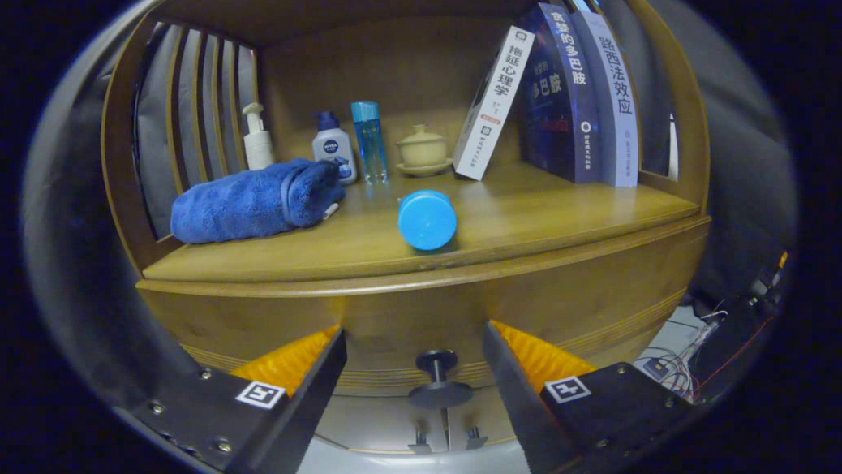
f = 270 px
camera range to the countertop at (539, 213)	176mm.
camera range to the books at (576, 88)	204mm.
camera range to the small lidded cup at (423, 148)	349mm.
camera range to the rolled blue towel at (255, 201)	185mm.
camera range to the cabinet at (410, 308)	131mm.
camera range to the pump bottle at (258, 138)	341mm.
